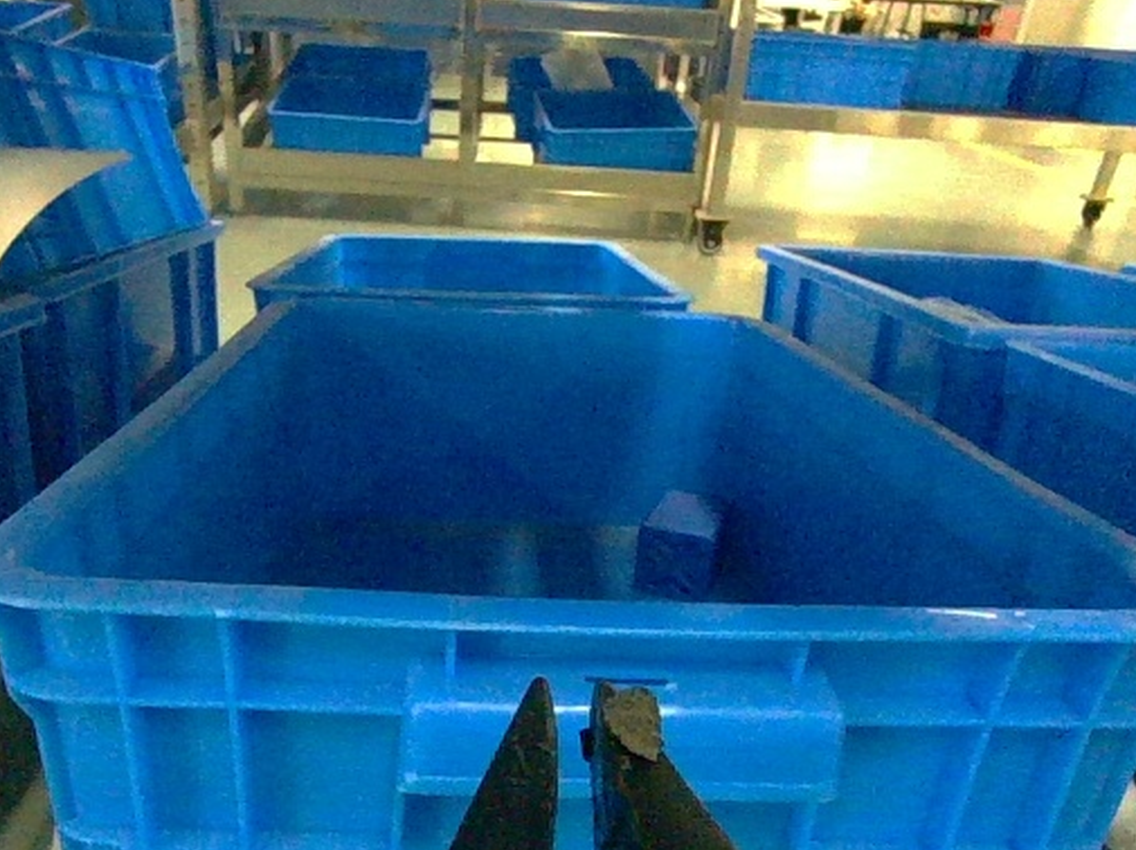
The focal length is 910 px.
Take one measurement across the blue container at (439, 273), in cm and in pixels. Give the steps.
Physical size ≈ 32.6 cm
Opposite edges: (262, 274), (655, 272)
Size in pixels = sqrt((655 - 262)^2 + (274 - 272)^2) = 393 px
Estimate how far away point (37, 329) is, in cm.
58.0
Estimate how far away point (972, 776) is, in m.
0.23
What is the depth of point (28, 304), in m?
0.54
